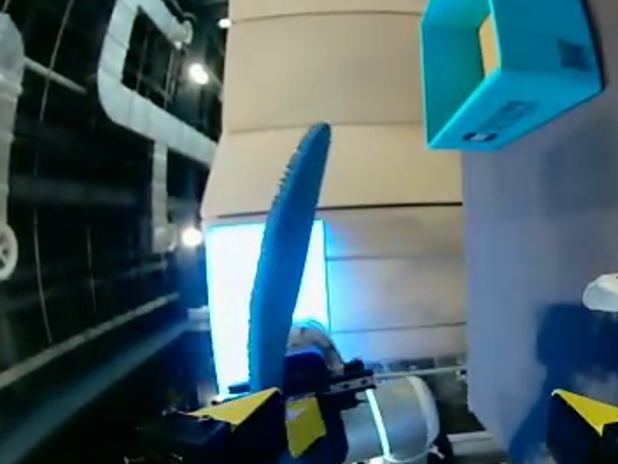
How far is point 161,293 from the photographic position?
560.5cm

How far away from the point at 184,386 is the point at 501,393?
6.136 meters

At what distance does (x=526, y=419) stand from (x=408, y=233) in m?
1.444

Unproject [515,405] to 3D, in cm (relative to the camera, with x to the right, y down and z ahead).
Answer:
(38.7, 34.2, 57.8)

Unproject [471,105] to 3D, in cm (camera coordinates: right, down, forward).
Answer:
(20.3, -17.1, 43.1)

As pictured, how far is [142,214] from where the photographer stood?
5.302m

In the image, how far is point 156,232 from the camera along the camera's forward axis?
18.028 ft

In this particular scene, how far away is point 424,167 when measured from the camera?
2.005 metres

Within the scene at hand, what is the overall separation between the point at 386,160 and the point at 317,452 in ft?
6.388

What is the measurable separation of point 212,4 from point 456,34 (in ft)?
19.547

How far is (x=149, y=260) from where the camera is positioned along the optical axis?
5.400 meters

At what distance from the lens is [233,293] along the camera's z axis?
6.272 ft

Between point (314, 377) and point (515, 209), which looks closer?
point (314, 377)

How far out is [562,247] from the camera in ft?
1.393

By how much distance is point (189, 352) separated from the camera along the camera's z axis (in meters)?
5.912

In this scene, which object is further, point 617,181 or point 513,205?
point 513,205

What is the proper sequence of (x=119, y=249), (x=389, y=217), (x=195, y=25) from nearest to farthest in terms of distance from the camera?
(x=389, y=217), (x=119, y=249), (x=195, y=25)

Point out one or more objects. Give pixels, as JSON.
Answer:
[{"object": "insole", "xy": [284, 340]}]
